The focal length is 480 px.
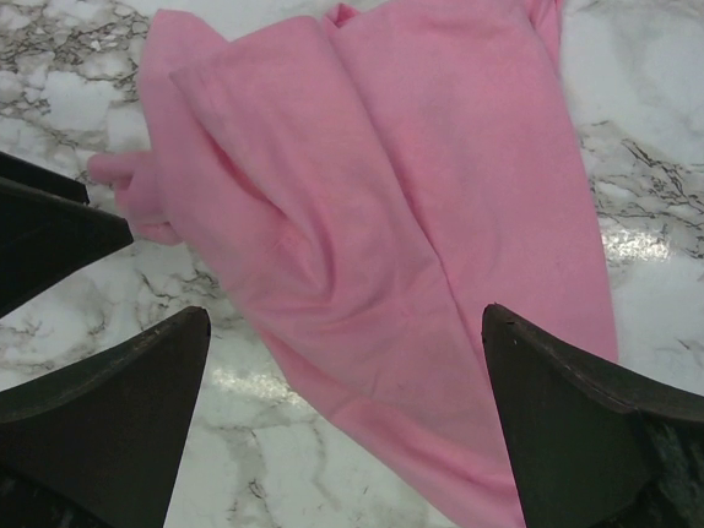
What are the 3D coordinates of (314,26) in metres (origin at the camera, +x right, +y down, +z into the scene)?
(-0.019, -0.119, 0.237)

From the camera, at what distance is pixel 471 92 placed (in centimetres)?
25.6

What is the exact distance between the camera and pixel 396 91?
10.25 inches

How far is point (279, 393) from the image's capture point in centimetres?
30.2

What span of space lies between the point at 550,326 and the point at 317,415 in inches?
5.79

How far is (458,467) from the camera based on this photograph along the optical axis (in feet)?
0.851

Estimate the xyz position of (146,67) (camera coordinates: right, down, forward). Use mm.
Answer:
(-128, -122, 298)

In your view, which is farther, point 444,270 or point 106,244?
point 444,270

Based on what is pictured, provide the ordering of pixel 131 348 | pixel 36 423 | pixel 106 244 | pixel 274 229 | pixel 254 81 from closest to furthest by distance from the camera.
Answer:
1. pixel 36 423
2. pixel 131 348
3. pixel 106 244
4. pixel 254 81
5. pixel 274 229

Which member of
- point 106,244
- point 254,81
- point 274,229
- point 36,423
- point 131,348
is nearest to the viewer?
point 36,423

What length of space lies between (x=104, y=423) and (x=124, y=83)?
30.1cm

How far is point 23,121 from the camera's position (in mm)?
345

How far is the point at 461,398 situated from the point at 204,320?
0.515 feet

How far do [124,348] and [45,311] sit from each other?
285 millimetres

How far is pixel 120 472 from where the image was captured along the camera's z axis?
0.318ft

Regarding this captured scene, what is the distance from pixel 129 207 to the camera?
0.276 metres

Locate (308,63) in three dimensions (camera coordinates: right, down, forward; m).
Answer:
(-0.021, -0.099, 0.236)

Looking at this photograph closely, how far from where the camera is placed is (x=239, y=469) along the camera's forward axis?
30.9 centimetres

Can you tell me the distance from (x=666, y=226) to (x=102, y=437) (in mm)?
275

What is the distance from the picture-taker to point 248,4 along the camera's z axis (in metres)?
0.306

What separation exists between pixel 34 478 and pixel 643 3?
1.071ft

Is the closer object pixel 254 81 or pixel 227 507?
pixel 254 81
